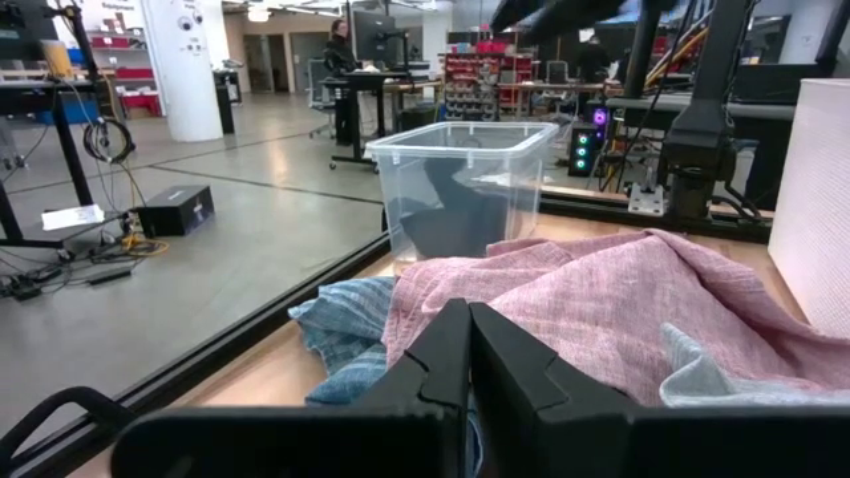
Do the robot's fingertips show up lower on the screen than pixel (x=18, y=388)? no
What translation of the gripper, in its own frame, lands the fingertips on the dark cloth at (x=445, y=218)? right 0.8 cm / down 8.7 cm / forward 37.9 cm
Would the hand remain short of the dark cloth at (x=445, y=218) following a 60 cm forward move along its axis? no
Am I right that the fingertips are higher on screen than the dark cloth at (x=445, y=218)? no
